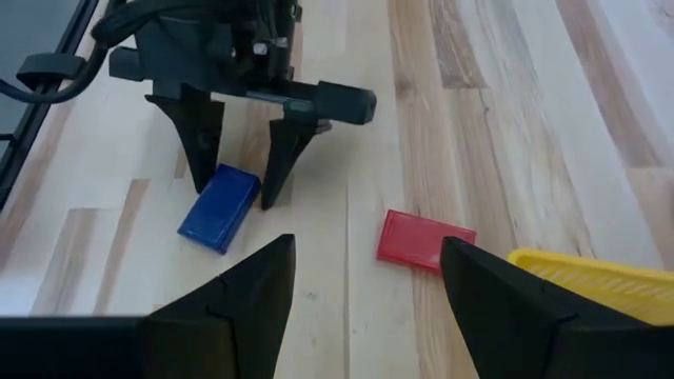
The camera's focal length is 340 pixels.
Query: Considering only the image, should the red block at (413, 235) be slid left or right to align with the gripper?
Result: left
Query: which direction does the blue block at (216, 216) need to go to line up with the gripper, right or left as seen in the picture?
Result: right
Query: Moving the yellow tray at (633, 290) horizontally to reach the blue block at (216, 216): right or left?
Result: left
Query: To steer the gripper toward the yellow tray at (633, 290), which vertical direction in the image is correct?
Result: down
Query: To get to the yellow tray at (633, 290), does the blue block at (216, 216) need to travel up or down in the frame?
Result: down
